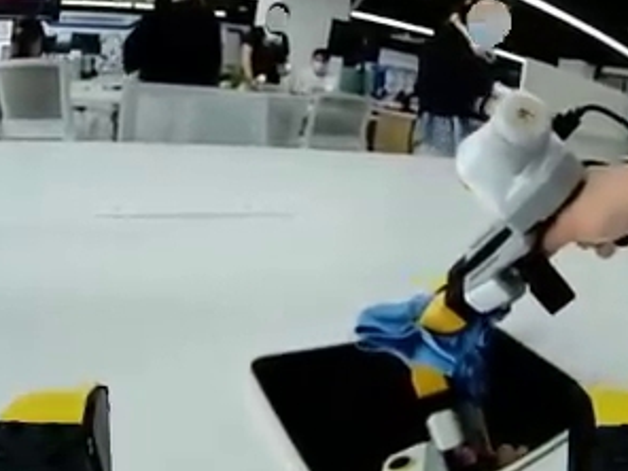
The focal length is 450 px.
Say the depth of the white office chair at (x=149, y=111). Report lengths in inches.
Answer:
45.2
